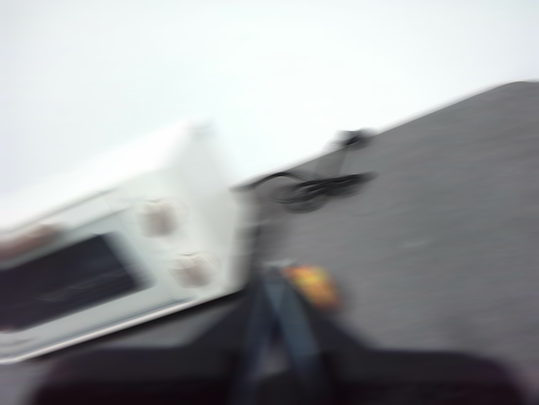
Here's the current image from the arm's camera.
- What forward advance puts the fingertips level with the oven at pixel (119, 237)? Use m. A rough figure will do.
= 0.27
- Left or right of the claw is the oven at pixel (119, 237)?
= left
